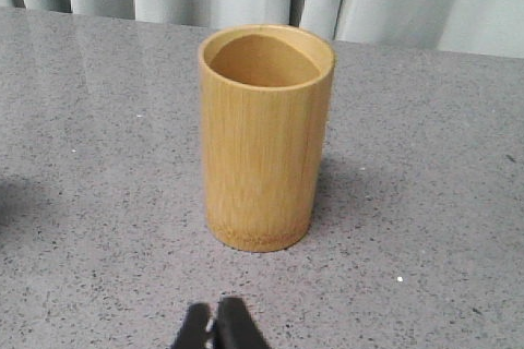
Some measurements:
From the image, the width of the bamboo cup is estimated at 73mm.
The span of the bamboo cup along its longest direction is 145mm.
